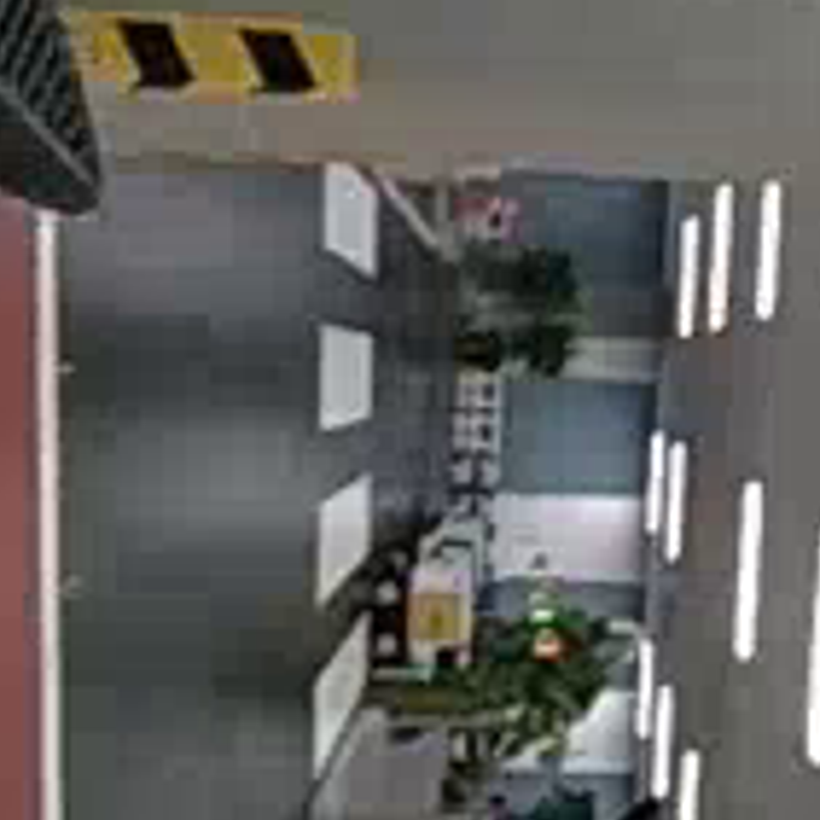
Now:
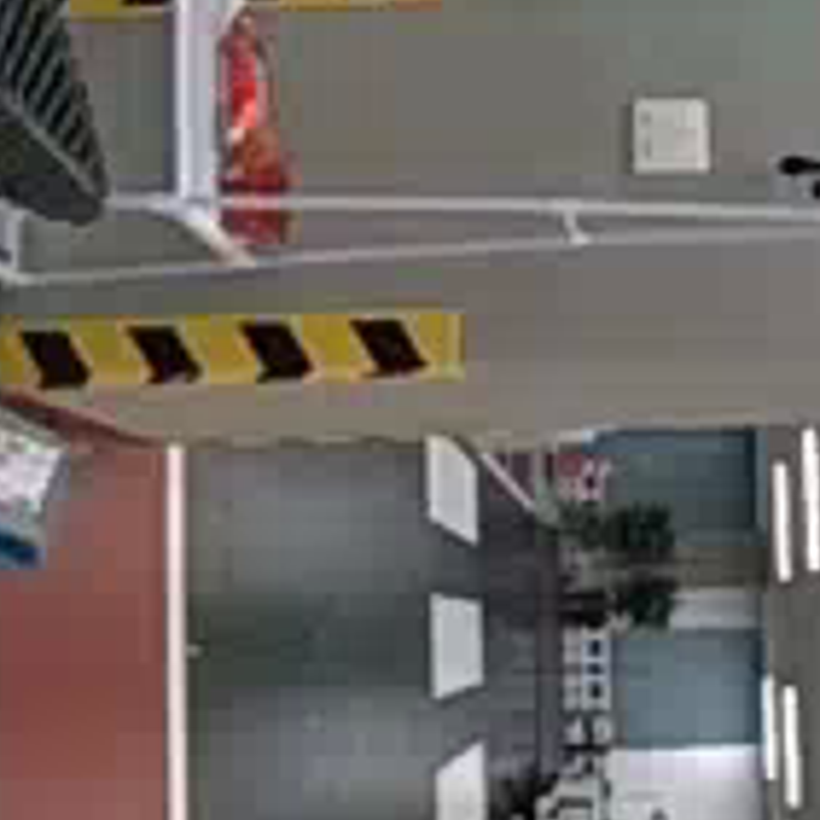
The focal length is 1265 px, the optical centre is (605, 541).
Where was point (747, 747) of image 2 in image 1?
[632, 500]
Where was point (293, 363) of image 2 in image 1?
[172, 71]
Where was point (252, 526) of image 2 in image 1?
[131, 241]
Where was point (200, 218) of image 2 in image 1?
out of view
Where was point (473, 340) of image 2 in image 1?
[371, 61]
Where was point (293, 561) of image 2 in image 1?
[175, 281]
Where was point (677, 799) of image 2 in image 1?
[559, 546]
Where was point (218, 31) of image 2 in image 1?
out of view
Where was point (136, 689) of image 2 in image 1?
[3, 405]
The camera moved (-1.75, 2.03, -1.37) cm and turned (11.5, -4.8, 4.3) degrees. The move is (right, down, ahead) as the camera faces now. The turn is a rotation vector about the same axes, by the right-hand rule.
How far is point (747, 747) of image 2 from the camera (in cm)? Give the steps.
In image 1: (632, 500)
Lens distortion: small
Without the rotation = (632, 500) rotated by (-11.5, 4.8, -4.3) degrees = (746, 750)
Parallax in y = 750 − 747 = 3 px, too small to triangulate
Estimated depth ≈ 1098.3 cm
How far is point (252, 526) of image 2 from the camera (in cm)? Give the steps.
In image 1: (131, 241)
Lens distortion: small
Without the rotation = (131, 241) rotated by (-11.5, 4.8, -4.3) degrees = (248, 535)
Parallax in y = 535 − 526 = 9 px, too small to triangulate
Estimated depth ≈ 367.6 cm
